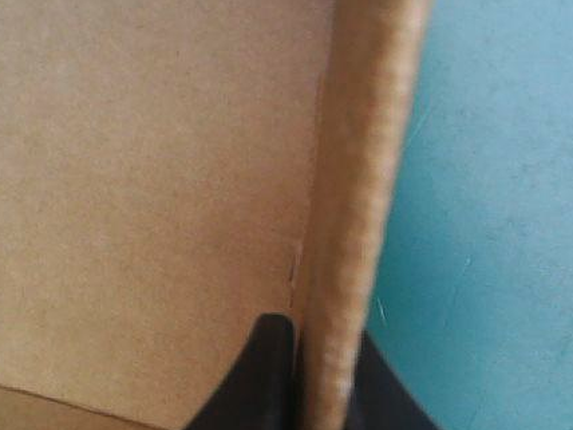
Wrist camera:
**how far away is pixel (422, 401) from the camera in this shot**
240 mm

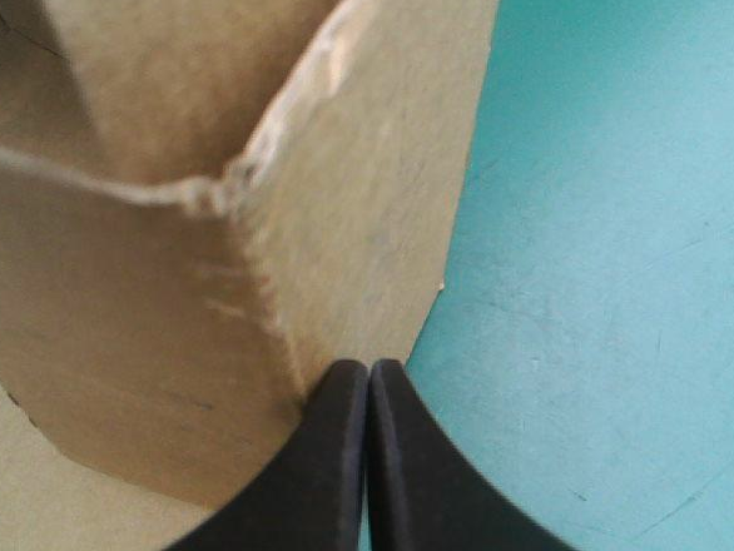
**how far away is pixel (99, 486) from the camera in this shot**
242 mm

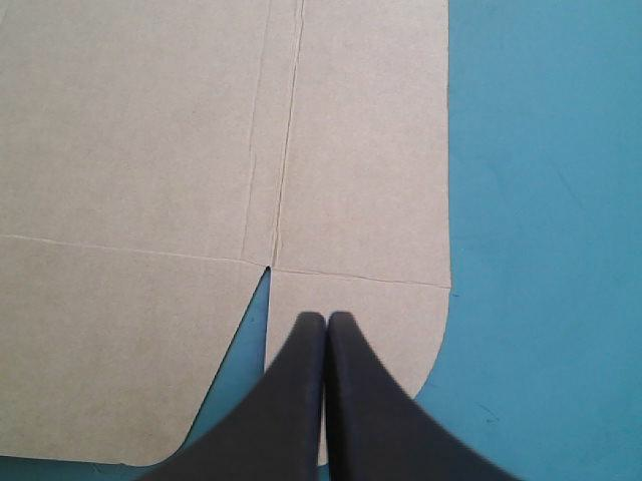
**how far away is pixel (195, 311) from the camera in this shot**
255 mm

